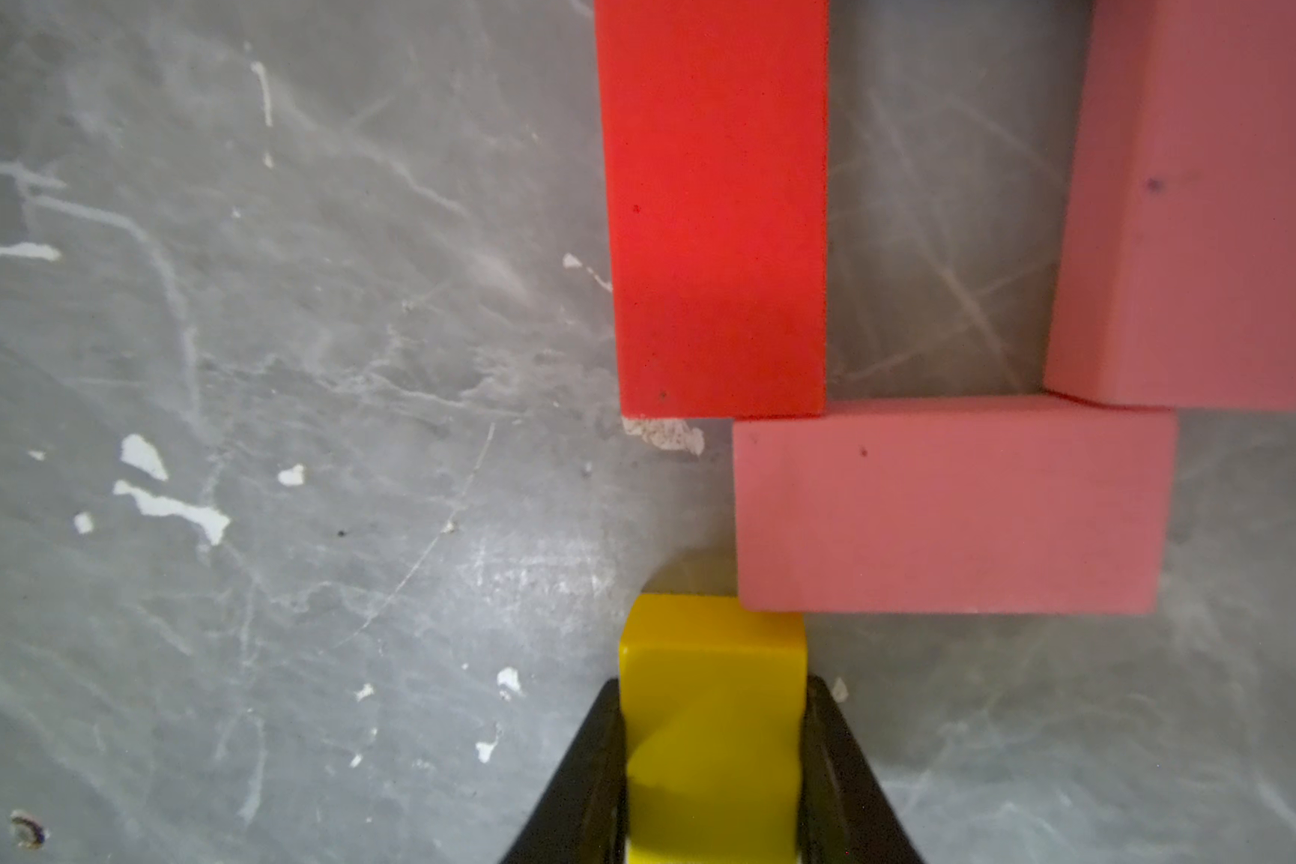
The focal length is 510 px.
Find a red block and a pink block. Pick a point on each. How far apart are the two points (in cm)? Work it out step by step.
Red block: at (717, 198), depth: about 6.6 cm
Pink block: at (949, 510), depth: about 7.2 cm
Difference in the image plane: about 5.1 cm
Depth difference = 7.2 - 6.6 = 0.6 cm
Total distance = sqrt(difference in the image plane^2 + depth difference^2) = sqrt(5.1^2 + 0.6^2) = 5.1 cm
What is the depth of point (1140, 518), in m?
0.070
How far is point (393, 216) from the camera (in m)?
0.084
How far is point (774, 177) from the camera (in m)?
0.065
